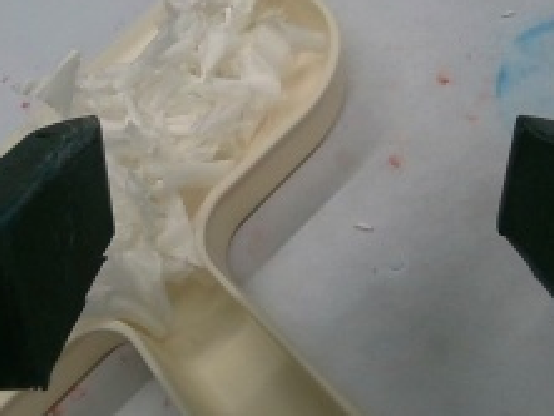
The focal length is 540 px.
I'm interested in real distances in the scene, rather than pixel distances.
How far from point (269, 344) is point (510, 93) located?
3.56 inches

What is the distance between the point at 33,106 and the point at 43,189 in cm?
14.5

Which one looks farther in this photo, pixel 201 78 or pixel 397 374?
pixel 201 78

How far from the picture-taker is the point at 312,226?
143 mm

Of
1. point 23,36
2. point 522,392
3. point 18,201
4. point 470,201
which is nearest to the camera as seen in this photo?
point 18,201

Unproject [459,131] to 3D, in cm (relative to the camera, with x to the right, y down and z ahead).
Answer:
(4.8, -2.0, 14.2)

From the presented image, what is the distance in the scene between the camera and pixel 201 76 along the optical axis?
0.509 ft

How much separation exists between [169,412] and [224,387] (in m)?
0.015

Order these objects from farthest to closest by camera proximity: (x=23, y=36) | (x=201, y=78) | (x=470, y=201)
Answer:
(x=23, y=36) > (x=201, y=78) > (x=470, y=201)

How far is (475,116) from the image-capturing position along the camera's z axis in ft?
0.469

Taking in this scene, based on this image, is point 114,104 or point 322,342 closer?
point 322,342

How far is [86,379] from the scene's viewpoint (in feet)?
0.472

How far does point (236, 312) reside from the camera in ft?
0.452

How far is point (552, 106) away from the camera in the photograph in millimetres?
137

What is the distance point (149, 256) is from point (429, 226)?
2.66 inches

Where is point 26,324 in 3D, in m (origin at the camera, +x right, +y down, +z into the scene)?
(-0.034, 0.016, 0.073)

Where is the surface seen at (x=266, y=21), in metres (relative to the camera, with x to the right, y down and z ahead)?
(-0.003, -0.054, 0.155)

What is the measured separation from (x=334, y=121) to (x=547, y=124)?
2.74 inches

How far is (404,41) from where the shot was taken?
162mm

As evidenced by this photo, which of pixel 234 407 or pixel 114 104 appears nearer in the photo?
pixel 234 407

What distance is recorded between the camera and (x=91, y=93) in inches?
5.93

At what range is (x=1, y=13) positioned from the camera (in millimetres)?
247

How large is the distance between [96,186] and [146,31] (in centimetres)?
12.6
